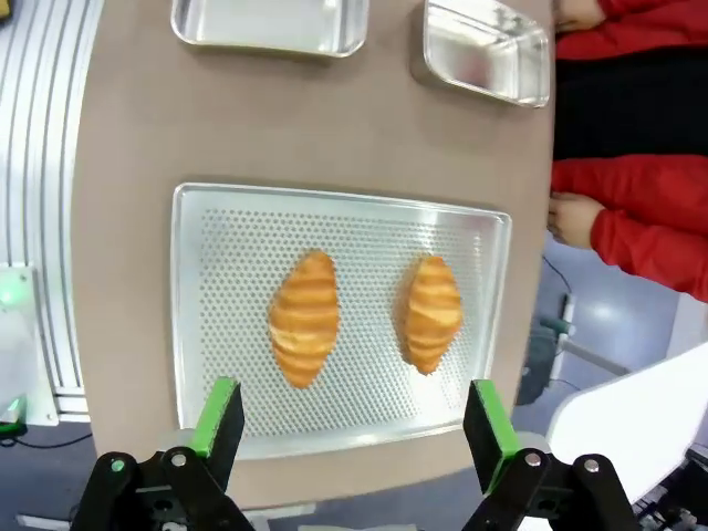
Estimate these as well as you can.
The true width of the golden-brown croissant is 2.8 in.
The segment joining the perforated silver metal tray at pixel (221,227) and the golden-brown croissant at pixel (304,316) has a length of 4.8 in.
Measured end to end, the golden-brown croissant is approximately 5.6 in.
